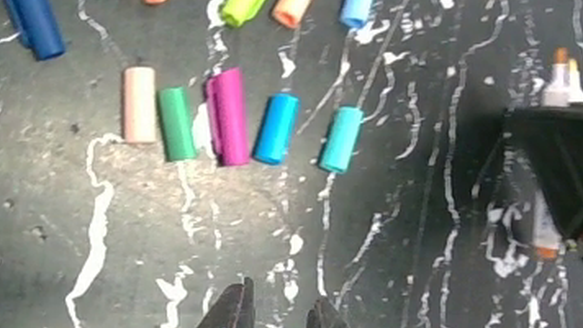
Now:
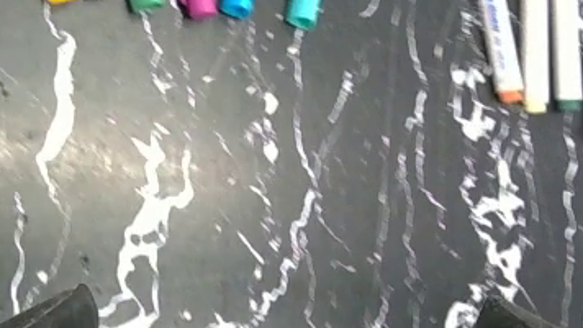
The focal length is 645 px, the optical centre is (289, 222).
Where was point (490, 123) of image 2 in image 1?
[523, 260]
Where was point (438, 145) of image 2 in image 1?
[464, 282]
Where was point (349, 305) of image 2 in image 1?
out of view
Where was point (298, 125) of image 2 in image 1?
[321, 265]
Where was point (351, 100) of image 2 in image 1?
[377, 240]
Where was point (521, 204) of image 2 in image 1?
out of view
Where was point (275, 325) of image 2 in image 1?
out of view
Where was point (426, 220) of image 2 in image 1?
out of view
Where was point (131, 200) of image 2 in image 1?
out of view
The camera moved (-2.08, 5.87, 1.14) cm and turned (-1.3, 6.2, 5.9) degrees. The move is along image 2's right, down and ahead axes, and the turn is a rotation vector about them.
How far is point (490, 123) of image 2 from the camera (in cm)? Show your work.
Match in image 1: (523, 260)
Lens distortion: small
With the camera's turn undone = (523, 260) rotated by (1.3, -6.2, -5.9) degrees = (449, 224)
Shift in y = 224 - 123 = 101 px
Pixels from centre = 224 - 222 = 2 px
Depth = (focal length * move down - pixels from centre * move ahead) / shift = (645 * 5.87 - 2 * 1.14) / 101 = (3786.15 - 2.28) / 101 = 3783.87 / 101 = 37.5 cm
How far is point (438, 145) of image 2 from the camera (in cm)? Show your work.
Match in image 1: (464, 282)
Lens distortion: small
With the camera's turn undone = (464, 282) rotated by (1.3, -6.2, -5.9) degrees = (395, 252)
Shift in y = 252 - 145 = 107 px
Pixels from centre = 252 - 222 = 30 px
Depth = (focal length * move down - pixels from centre * move ahead) / shift = (645 * 5.87 - 30 * 1.14) / 107 = (3786.15 - 34.2) / 107 = 3751.95 / 107 = 35.1 cm
